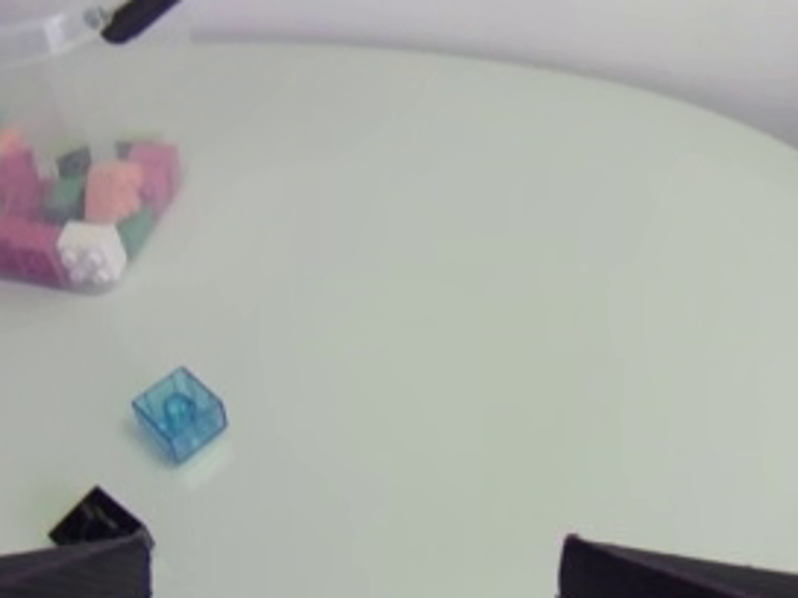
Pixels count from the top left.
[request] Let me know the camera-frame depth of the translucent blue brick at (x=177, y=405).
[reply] approximately 0.301 m
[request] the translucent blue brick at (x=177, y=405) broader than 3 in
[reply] no
